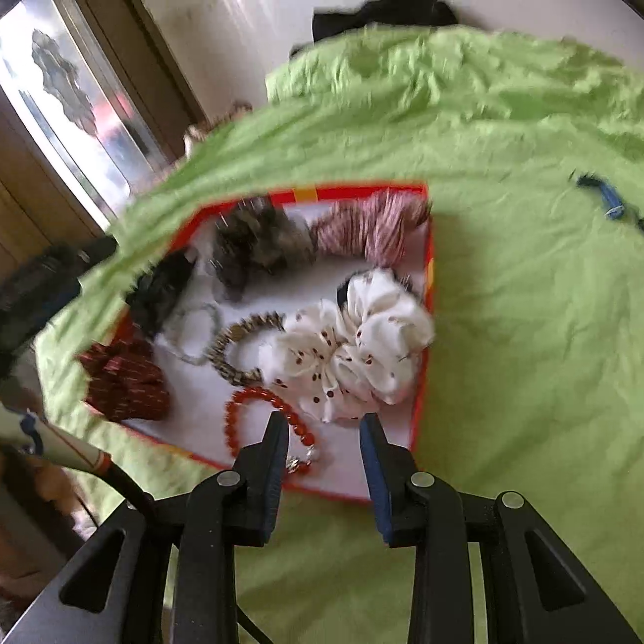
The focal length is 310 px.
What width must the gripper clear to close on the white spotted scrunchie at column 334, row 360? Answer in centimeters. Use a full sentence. The true width of the white spotted scrunchie at column 334, row 360 is 9.1 cm.
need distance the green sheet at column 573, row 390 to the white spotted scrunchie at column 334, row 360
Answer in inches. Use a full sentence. The real-world distance between the green sheet at column 573, row 390 and the white spotted scrunchie at column 334, row 360 is approximately 6.1 in.
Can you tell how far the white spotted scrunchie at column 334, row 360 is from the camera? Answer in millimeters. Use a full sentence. Measured from the camera, the white spotted scrunchie at column 334, row 360 is 161 mm away.
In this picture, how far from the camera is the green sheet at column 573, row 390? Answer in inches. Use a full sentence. Seen from the camera, the green sheet at column 573, row 390 lies at a depth of 5.6 in.
